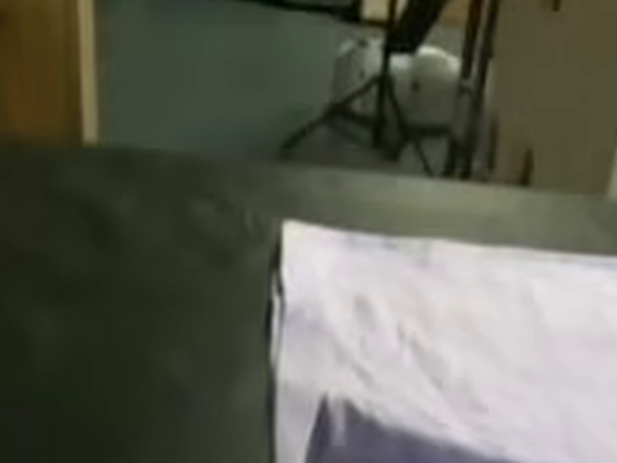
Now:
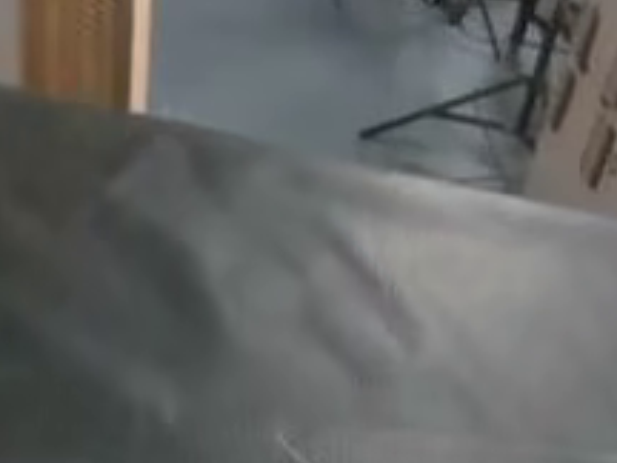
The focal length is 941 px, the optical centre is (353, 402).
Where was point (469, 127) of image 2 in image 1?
hidden
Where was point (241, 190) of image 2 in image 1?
[144, 175]
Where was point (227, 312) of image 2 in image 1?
[131, 230]
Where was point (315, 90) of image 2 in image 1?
hidden
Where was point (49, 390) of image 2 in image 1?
[11, 263]
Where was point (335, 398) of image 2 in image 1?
[202, 263]
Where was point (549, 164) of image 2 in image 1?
hidden
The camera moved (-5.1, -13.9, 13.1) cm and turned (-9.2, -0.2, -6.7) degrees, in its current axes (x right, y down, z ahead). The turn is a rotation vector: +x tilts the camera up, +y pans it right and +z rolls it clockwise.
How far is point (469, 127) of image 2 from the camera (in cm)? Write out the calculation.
Match in image 1: hidden, so can't triangulate
Estimated depth ≈ 245.2 cm
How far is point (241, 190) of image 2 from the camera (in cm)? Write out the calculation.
Match in image 1: (144, 175)
Lens distortion: small
With the camera's turn undone = (144, 175) rotated by (9.2, 0.2, 6.7) degrees = (174, -17)
Shift in y = -17 - 190 = -207 px
Pixels from centre = -17 - 402 = -419 px
Depth = (focal length × move down - pixels from centre × move ahead) / shift = (941 × (-13.9) - (-419) × 13.1) / (-207) = (-13079.9 - (-5488.9)) / (-207) = -7591 / (-207) = 36.7 cm
